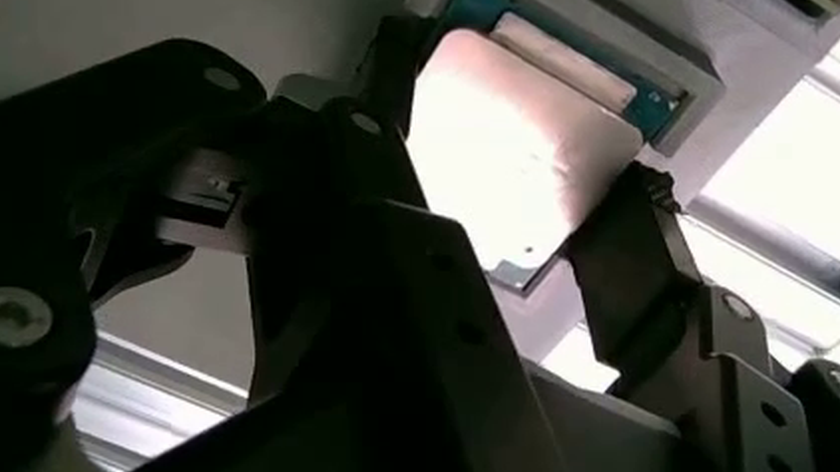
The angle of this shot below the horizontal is 51°.
